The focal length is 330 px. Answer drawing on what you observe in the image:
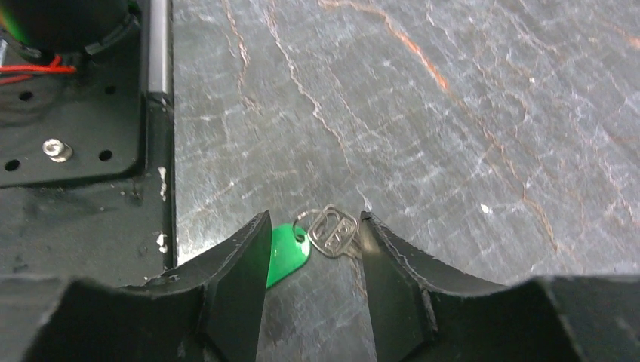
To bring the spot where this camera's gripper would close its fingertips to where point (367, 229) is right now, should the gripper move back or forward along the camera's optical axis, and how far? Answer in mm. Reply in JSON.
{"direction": "back", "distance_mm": 22}

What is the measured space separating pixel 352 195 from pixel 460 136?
7.8 centimetres

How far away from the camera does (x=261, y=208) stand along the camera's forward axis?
165 mm

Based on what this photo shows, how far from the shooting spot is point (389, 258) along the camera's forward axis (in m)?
0.091

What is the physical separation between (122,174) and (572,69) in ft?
0.951

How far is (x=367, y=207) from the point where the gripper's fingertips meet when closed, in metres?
0.034

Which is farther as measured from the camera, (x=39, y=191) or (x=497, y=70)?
(x=497, y=70)

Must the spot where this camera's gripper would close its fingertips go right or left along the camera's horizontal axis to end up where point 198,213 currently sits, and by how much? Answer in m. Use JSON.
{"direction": "left", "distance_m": 0.058}

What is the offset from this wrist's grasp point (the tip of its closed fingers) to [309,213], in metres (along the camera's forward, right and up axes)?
(0.016, -0.003, 0.001)

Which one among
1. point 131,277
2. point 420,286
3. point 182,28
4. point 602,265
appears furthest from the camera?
point 182,28

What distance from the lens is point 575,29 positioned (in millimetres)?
242

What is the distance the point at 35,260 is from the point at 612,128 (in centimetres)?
32.6

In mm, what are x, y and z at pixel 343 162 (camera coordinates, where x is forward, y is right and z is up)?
(179, 13, 11)

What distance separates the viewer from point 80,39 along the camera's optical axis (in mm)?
167

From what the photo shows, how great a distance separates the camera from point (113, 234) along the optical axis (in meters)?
0.151

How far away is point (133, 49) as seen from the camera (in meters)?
0.185

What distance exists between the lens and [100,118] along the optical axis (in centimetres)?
16.6

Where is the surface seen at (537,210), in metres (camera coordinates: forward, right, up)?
(0.178, 0.121, -0.016)

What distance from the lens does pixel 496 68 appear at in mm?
218

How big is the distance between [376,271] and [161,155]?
126 mm

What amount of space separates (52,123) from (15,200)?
0.041 metres

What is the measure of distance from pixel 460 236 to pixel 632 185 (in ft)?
0.384

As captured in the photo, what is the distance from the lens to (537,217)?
0.177 metres

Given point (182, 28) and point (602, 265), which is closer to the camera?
point (602, 265)

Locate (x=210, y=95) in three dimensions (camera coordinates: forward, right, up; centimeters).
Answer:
(18.9, -6.2, 5.0)

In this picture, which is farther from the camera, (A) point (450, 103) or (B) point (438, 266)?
(A) point (450, 103)

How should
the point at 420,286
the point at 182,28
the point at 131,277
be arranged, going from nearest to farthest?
the point at 420,286
the point at 131,277
the point at 182,28
